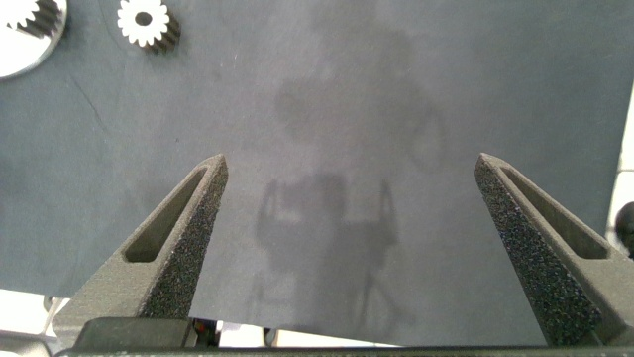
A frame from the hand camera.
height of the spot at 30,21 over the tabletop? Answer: It's 32 millimeters up.
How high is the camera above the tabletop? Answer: It's 302 millimeters up.
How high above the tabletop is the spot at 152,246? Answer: It's 214 millimeters up.
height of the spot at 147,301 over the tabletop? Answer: It's 233 millimeters up.
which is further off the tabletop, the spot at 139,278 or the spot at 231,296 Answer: The spot at 139,278 is higher.
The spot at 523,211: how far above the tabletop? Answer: Its height is 211 millimeters.
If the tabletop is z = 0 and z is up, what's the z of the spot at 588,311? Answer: It's 235 millimeters up.
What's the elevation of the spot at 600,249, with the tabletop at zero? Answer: It's 224 millimeters up.
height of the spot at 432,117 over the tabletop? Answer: Its height is 0 millimeters.
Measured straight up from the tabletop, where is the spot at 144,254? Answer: Its height is 216 millimeters.
